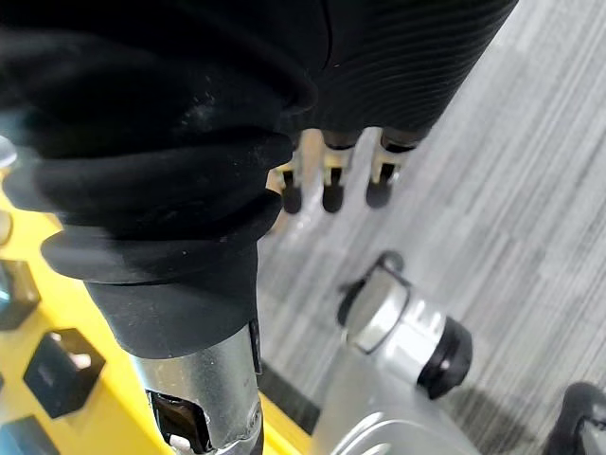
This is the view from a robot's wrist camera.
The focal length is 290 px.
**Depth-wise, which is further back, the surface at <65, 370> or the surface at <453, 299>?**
the surface at <453, 299>

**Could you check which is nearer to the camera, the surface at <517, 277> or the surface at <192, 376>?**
the surface at <192, 376>

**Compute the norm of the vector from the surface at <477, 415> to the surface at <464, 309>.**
approximately 197 mm

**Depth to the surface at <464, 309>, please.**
approximately 563 mm

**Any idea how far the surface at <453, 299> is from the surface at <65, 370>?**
approximately 702 mm

